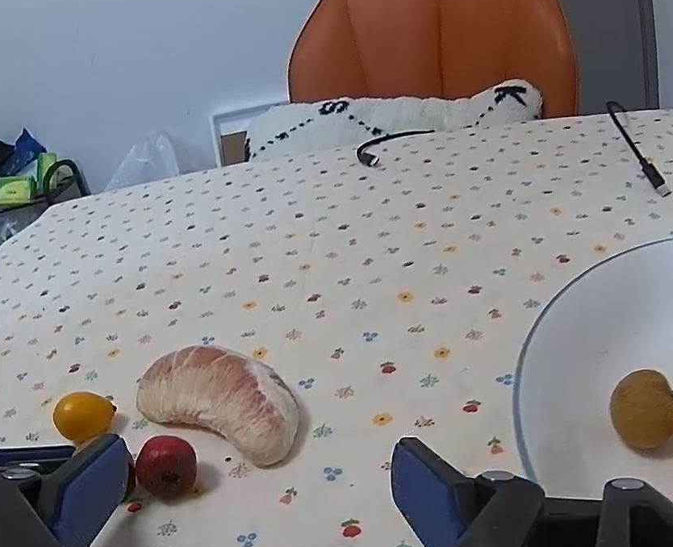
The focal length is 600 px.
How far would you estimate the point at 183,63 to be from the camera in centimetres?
167.9

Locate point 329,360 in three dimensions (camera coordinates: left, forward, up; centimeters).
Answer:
(0.3, 27.8, -4.0)

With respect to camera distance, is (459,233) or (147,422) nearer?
(147,422)

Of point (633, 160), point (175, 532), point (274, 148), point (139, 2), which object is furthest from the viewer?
point (139, 2)

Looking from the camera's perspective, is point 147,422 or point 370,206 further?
point 370,206

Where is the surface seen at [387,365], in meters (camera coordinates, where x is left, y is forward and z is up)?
(-0.023, 0.267, -0.041)

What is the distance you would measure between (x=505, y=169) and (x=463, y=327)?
7.88 inches

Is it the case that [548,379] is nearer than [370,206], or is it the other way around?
[548,379]

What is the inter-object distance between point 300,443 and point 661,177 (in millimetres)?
297

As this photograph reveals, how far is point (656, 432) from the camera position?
0.578ft

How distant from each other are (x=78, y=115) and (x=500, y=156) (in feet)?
5.483

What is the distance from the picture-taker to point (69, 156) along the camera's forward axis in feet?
6.033

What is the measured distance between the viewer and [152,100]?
1.742 meters

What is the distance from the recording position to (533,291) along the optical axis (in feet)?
0.965

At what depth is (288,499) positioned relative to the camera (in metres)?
0.209

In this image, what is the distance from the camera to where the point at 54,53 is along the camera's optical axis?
1667mm

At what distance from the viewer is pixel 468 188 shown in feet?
1.377

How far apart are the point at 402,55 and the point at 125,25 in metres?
1.088

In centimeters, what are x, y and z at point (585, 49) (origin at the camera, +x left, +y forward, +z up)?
(-73.9, 156.9, 64.9)

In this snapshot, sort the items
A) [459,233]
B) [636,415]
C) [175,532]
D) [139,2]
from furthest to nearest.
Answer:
[139,2] > [459,233] > [175,532] > [636,415]

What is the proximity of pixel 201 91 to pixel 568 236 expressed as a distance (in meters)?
1.576

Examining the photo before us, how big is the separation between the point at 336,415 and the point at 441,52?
0.795 metres

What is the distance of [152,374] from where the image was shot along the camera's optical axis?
26.9 cm
